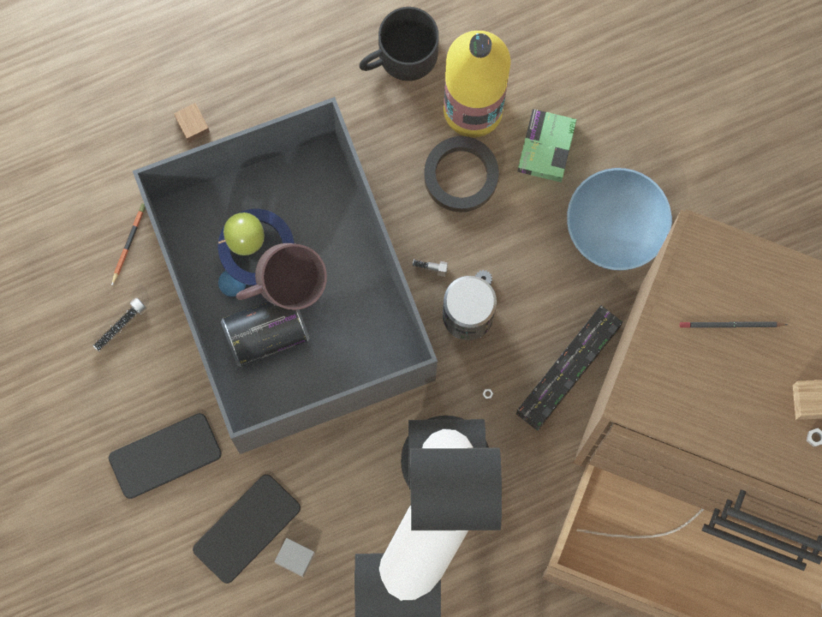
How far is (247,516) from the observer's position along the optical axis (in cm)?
312.6

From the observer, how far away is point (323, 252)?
10.513 feet

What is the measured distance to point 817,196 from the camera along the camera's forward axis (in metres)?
3.23

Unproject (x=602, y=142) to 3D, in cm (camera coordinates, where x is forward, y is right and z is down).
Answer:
(324.0, 28.2, -24.4)

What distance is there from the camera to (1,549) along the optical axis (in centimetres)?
312.4

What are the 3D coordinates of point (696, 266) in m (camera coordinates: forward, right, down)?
(2.727, 0.354, -0.052)

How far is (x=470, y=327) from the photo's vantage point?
3.08 m

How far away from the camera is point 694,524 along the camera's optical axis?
10.236 ft

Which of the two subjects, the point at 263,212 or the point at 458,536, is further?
the point at 263,212

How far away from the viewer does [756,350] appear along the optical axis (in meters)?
2.71

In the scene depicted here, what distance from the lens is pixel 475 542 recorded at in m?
3.13

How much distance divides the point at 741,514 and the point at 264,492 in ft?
2.42

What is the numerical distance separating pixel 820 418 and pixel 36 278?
1.18m

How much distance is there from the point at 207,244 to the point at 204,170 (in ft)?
0.38

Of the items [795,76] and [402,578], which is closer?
[402,578]

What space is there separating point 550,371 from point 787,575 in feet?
1.44
